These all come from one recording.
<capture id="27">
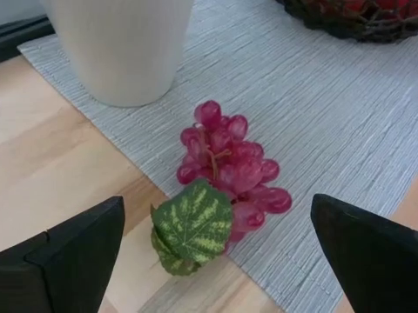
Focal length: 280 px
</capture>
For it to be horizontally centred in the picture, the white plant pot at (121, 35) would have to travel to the right.
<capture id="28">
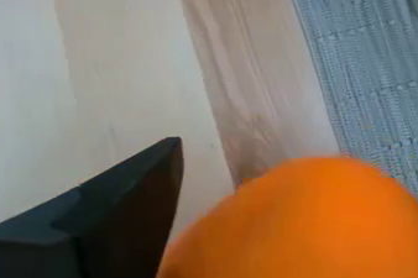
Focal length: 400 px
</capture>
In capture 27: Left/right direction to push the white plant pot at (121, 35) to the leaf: right.
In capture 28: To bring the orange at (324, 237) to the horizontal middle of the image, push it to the left.
